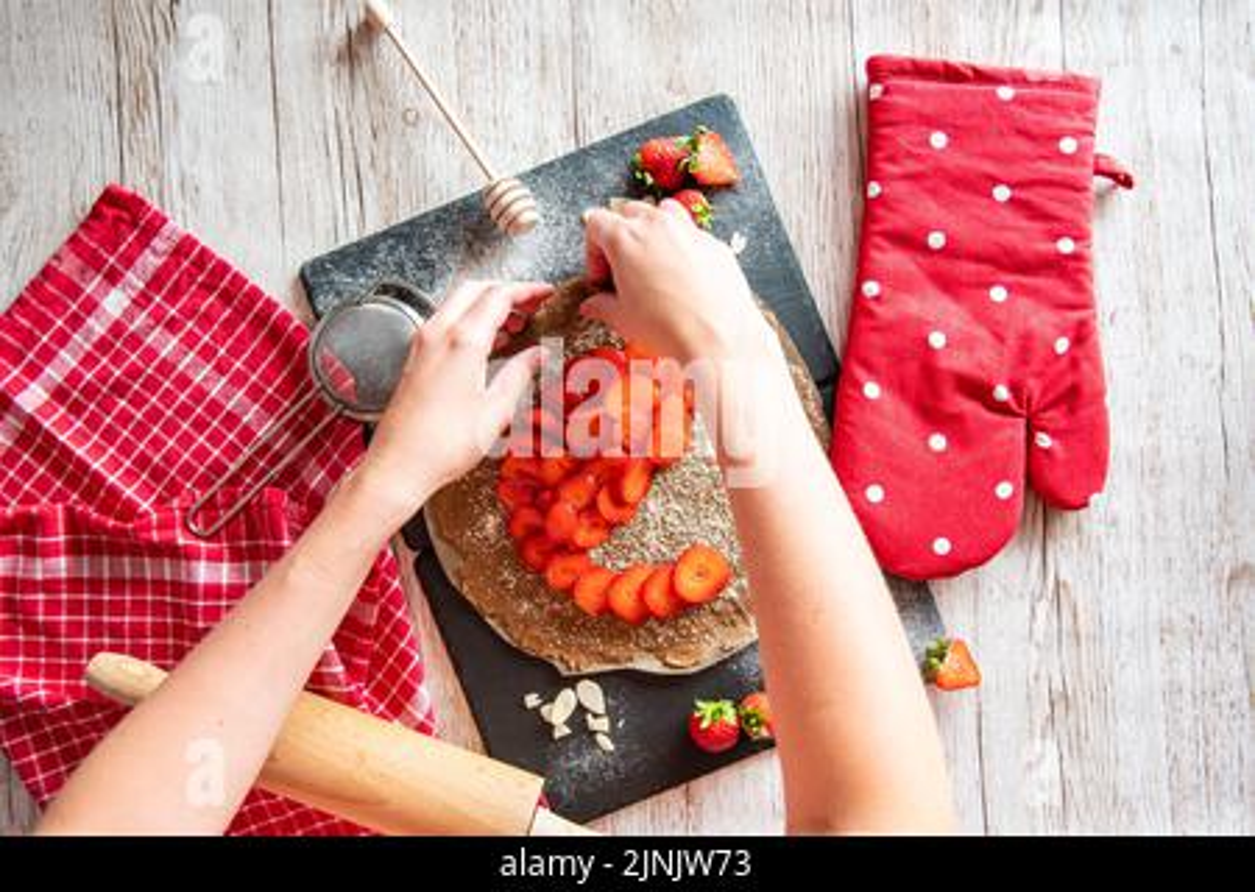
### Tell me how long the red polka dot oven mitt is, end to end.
The longest side of the red polka dot oven mitt is approximately 0.298m.

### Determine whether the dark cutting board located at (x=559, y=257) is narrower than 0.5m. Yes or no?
yes

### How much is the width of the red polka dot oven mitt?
The real-world width of the red polka dot oven mitt is close to 0.137m.

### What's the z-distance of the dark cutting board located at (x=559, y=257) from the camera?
The camera sees the dark cutting board located at (x=559, y=257) at a depth of 1.205m.

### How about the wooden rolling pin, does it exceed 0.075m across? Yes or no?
no

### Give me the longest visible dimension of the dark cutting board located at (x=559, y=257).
Judging from the image, the dark cutting board located at (x=559, y=257) is about 0.389m long.

